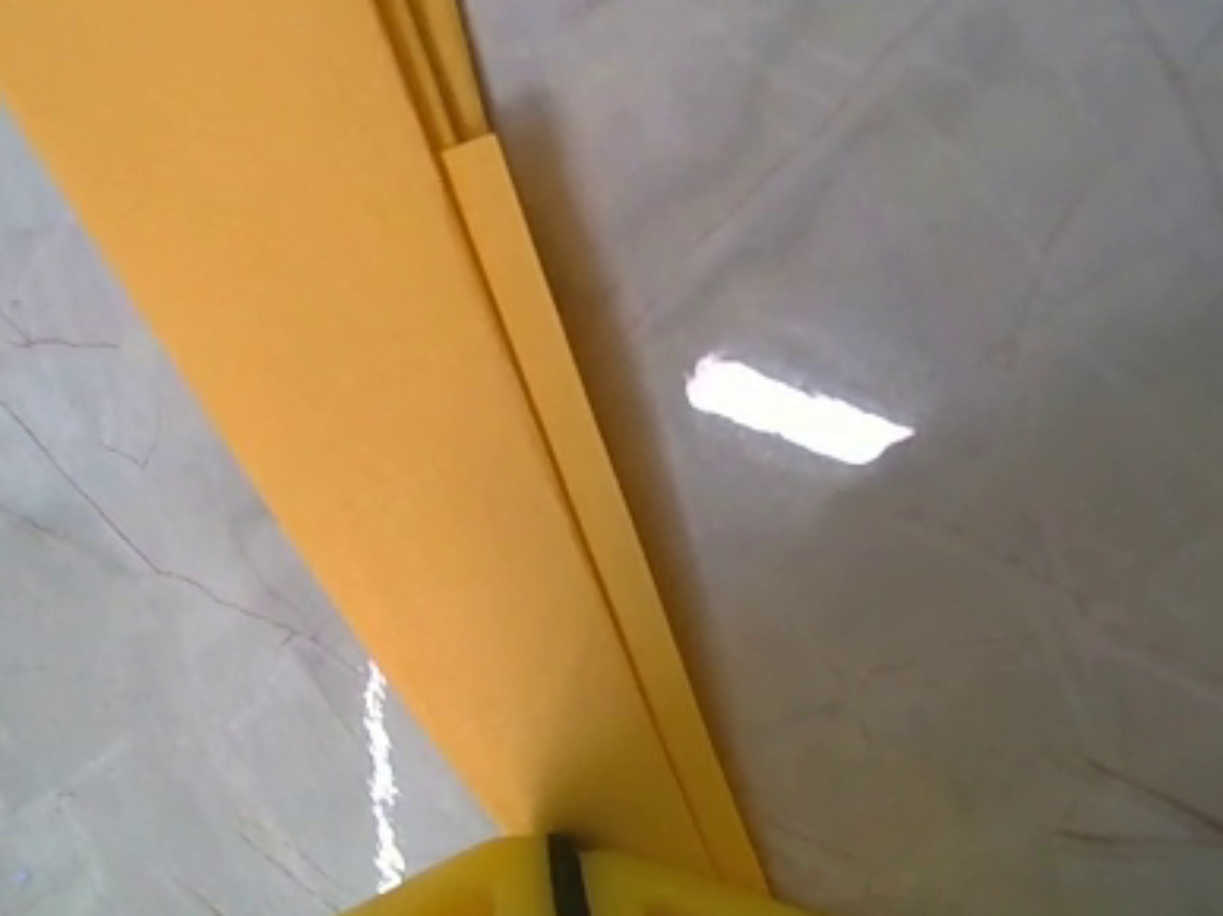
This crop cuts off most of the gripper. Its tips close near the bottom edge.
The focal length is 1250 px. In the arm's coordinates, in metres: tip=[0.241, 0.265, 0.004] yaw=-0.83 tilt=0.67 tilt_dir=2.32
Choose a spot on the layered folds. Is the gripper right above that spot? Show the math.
Layered folds: at (576, 484)
Going straight down, the gripper lands at: (598, 899)
Gap right in the picture ≈ 0.001 m
Gap up in the picture ≈ 0.037 m
Picture right, in the arm's axes = (cos(yaw), sin(yaw)) = (cos(-0.83), sin(-0.83)) = (0.675, -0.738)
Picture up, in the arm's axes = (-sin(yaw), cos(yaw)) = (0.738, 0.675)
Move = gap right * picture right + gap up * picture up = 0.001 * (0.675, -0.738) + 0.037 * (0.738, 0.675) = (0.028, 0.024) m
New position = tip + move = (0.241, 0.265) + (0.028, 0.024) = (0.269, 0.289) m
Distance to move = sqrt(0.028^2 + 0.024^2) = 0.037 m
Lined up (within 0.02 m)? 0.037 >= 0.02, so no
